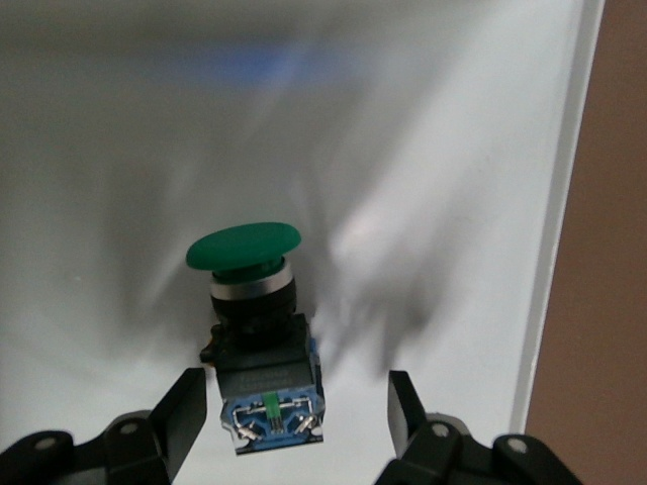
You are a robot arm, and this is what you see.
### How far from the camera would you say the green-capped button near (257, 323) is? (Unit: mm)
129

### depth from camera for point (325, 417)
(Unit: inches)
6.9

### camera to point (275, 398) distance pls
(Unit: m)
0.137

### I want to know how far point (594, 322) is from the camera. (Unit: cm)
20.3

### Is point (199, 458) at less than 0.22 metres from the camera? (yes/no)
Yes

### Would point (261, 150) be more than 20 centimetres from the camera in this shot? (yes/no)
No

